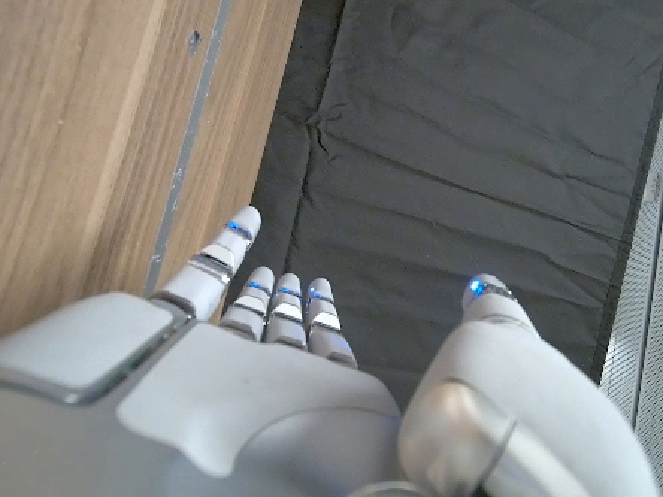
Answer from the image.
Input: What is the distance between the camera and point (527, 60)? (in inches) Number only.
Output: 27.8
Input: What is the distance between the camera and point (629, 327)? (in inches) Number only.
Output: 51.9
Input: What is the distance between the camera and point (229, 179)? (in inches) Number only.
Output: 15.1
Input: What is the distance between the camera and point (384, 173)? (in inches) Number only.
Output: 26.1
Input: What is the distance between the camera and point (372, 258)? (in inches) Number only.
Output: 25.6
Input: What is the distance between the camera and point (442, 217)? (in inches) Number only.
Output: 26.8
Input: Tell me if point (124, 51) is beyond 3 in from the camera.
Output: yes
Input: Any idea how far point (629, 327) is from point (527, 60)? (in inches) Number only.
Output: 49.2
